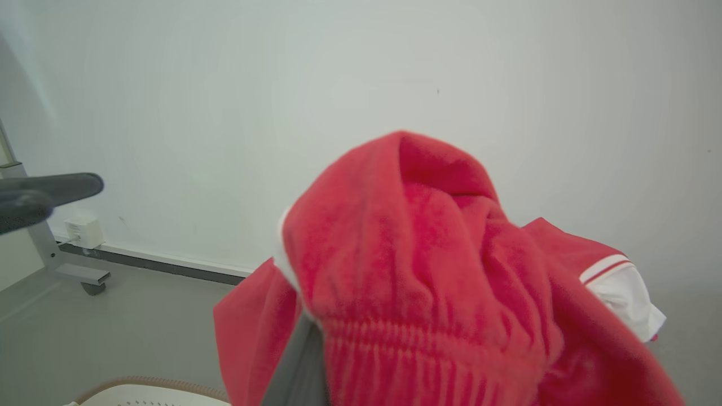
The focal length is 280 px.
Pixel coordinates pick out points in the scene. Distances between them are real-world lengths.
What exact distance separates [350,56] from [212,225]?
571 mm

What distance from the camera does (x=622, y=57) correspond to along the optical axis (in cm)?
45.5

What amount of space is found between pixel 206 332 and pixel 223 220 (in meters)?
0.297

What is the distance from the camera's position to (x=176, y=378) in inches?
23.25

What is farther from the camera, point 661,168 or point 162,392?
point 661,168

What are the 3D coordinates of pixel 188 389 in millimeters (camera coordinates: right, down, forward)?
(-277, 267, 433)

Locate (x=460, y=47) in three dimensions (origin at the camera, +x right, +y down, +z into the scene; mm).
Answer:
(184, -326, 497)

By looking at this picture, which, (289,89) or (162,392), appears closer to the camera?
(162,392)

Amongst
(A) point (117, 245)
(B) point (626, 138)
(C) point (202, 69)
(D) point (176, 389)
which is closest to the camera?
(D) point (176, 389)

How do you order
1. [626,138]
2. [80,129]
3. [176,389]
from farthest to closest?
[80,129], [626,138], [176,389]

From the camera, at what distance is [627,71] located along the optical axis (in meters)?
0.462

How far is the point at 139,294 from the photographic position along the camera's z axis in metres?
0.801

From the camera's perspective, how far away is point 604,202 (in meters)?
0.566

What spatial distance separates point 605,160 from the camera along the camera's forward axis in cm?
53.2

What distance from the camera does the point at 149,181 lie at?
745mm

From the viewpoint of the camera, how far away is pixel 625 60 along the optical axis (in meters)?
0.456

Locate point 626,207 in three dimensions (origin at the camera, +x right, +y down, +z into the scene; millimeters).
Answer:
(566, -37, 561)

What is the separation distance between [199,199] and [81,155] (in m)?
0.376

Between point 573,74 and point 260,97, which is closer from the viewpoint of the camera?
point 573,74

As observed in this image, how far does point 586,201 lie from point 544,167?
124 mm

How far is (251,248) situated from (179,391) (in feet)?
1.345

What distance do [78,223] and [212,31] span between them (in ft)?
2.398

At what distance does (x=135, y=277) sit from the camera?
2.829ft
